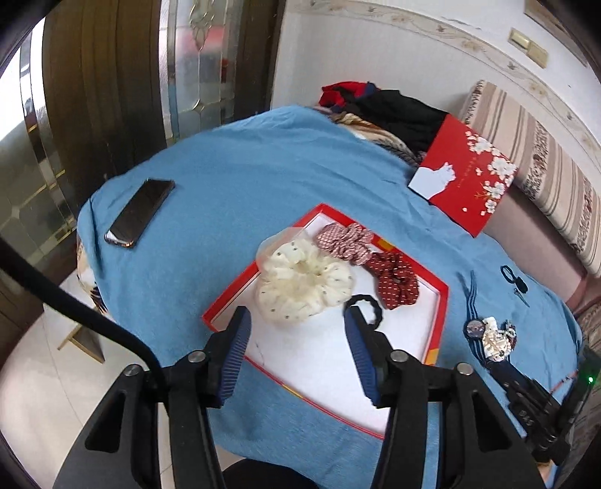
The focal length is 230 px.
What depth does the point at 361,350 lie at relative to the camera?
3.36 inches

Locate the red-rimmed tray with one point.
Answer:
(441, 319)

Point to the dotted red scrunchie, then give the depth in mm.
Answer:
[394,278], 302 mm

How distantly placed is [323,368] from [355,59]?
1.06 m

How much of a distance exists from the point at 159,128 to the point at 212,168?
499mm

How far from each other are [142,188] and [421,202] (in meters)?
0.62

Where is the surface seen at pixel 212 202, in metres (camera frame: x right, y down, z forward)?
(-0.148, -0.085, 0.369)

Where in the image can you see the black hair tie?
(367, 307)

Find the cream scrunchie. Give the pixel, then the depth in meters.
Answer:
[300,282], 0.270 meters

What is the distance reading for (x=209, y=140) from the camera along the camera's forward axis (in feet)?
1.64

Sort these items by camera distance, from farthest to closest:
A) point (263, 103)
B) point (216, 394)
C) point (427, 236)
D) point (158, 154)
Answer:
point (263, 103) → point (158, 154) → point (427, 236) → point (216, 394)

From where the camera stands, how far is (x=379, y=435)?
0.19m

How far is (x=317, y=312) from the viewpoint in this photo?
0.27m

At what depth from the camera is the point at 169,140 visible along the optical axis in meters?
0.73

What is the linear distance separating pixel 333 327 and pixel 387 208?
279 millimetres

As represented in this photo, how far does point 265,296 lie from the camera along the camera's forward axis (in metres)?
0.26

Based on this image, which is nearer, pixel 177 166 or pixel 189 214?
pixel 189 214

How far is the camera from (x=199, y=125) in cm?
80.5

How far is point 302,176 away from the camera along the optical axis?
45.5 cm

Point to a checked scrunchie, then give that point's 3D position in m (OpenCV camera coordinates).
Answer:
(345, 240), at (0.066, -0.016, 0.320)

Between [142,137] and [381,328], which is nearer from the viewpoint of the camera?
[381,328]

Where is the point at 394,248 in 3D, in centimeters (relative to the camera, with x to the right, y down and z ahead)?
(15.2, -0.5, 34.5)
